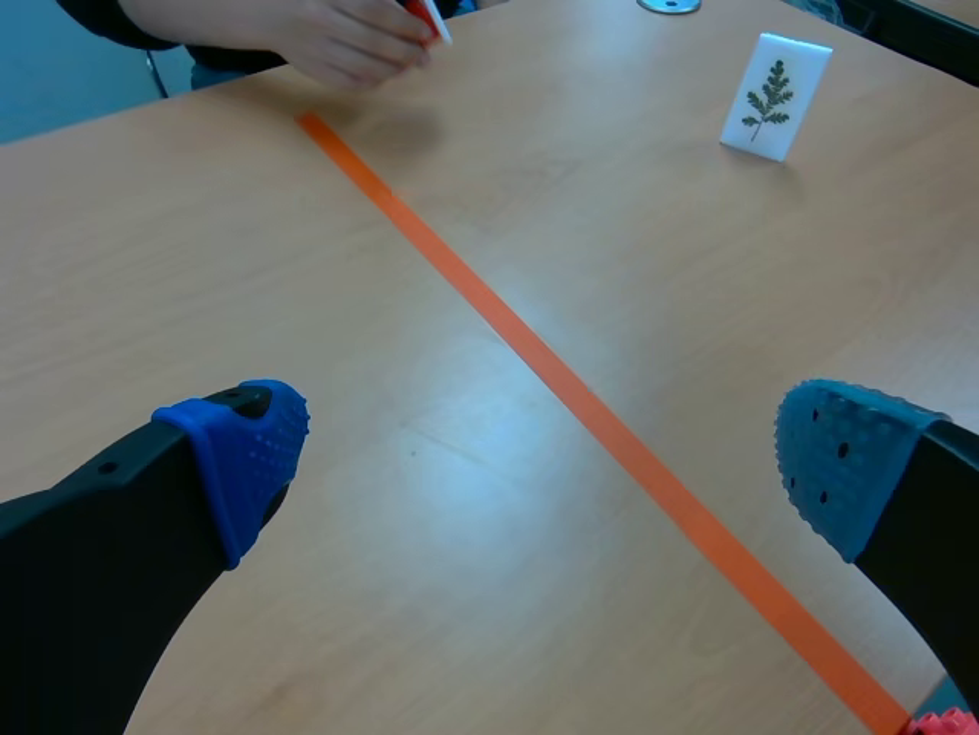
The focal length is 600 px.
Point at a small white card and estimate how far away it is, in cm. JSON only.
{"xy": [776, 95], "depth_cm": 48.9}
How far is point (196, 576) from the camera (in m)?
0.09
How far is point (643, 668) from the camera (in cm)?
27.6
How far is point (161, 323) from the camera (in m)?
0.39
